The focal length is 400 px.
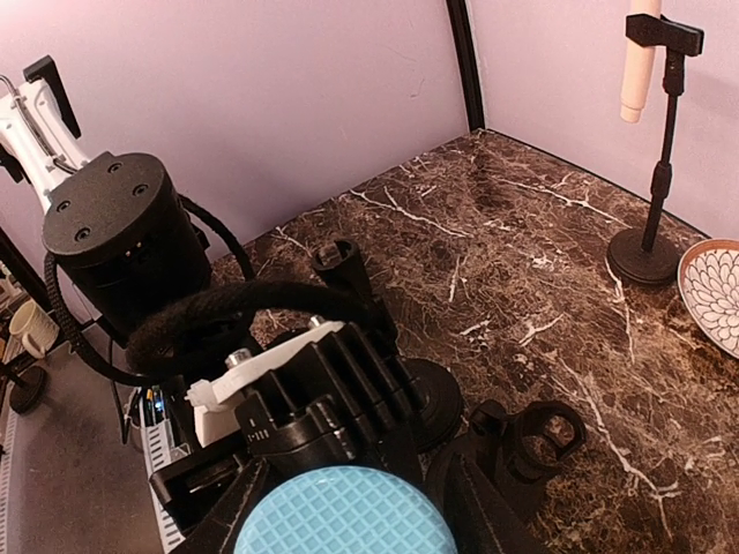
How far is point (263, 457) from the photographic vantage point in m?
0.080

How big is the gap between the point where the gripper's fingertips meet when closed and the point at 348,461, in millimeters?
26

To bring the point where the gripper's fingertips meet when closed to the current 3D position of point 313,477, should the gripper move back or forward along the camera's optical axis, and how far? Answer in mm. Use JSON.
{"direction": "back", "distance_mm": 24}

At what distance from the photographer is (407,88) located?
0.766 m

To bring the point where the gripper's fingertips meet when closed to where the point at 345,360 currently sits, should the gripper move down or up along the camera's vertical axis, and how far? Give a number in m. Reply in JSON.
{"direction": "up", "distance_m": 0.035}

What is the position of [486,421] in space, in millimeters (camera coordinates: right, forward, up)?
(74, 211, -83)

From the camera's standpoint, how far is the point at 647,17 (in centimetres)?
25.4

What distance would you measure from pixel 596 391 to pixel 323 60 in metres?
0.680

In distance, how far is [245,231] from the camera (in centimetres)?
76.8

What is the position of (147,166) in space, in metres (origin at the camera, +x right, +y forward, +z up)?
(-0.082, 0.135, 0.043)

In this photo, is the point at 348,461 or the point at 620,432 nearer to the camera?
the point at 348,461

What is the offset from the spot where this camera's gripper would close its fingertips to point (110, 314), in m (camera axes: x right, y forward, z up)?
(-0.100, 0.043, 0.037)

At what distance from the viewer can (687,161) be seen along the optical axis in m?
0.436

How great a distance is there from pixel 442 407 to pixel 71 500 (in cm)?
52.4

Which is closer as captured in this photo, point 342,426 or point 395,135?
point 342,426

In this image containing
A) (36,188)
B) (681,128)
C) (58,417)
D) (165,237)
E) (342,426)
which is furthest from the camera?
(58,417)

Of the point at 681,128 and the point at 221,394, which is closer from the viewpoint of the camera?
the point at 221,394

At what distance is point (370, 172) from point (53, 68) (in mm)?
657

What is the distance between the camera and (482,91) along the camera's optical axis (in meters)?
0.807

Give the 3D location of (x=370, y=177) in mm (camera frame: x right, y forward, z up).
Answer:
(24, 840, 218)

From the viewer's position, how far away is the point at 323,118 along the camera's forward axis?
2.361ft

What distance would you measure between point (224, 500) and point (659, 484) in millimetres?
387

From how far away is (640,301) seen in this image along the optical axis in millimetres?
406

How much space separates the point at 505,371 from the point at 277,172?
551mm

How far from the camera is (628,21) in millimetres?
270

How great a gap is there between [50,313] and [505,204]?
34.56 inches

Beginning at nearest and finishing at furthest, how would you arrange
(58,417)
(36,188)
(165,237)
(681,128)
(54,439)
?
(165,237), (36,188), (681,128), (54,439), (58,417)
